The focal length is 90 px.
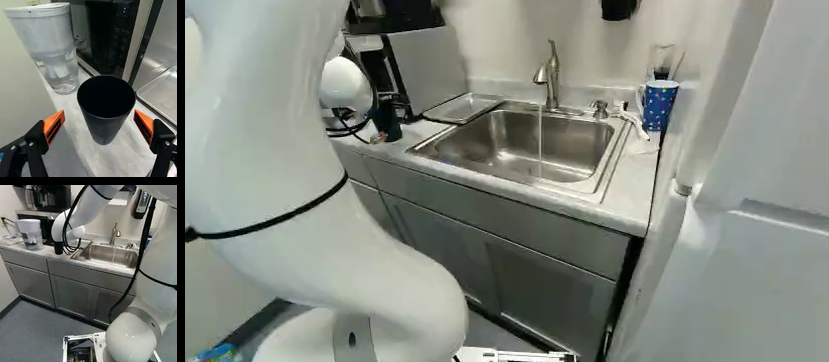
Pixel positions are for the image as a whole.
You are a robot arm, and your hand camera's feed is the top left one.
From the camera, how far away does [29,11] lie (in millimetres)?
169

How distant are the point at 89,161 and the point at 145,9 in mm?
317

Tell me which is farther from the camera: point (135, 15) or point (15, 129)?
point (15, 129)

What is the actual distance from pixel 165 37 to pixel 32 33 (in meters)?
0.299

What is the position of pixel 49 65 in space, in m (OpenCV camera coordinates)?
(-0.111, -0.066, 0.268)

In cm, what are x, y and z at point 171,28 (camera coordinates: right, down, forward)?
(19.2, -14.0, 18.2)

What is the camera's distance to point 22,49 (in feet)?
1.935

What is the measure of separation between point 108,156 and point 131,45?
0.258 meters

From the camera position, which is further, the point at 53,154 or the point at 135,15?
the point at 53,154

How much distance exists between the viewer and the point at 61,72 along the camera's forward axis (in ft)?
0.993

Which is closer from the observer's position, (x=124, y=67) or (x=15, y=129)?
(x=124, y=67)

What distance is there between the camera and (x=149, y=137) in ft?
0.363

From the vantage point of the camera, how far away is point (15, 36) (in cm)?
53.6

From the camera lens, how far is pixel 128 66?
0.199 m

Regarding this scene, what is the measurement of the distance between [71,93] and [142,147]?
29.2 cm

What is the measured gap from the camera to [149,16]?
12.7cm

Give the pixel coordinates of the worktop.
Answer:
[128, 158]

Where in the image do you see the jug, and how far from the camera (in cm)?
(56, 48), 23.2 cm

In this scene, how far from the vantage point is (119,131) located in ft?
0.783
